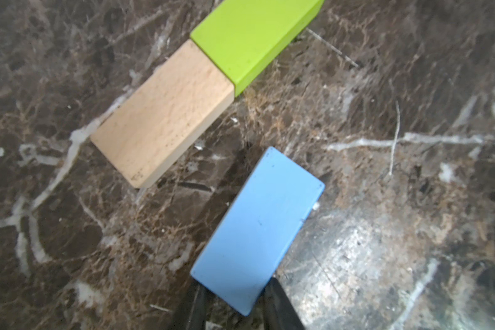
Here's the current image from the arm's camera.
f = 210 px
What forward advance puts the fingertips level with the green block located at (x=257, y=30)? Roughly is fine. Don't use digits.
forty-six millimetres

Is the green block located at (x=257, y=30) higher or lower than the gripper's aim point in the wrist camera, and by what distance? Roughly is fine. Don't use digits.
up by ninety-eight millimetres

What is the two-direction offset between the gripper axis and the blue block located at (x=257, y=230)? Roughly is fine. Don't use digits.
right by ten millimetres / up by twenty-nine millimetres

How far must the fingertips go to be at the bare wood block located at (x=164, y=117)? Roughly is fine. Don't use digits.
seventy-eight millimetres

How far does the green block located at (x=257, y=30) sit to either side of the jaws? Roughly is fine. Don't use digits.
right by ten millimetres

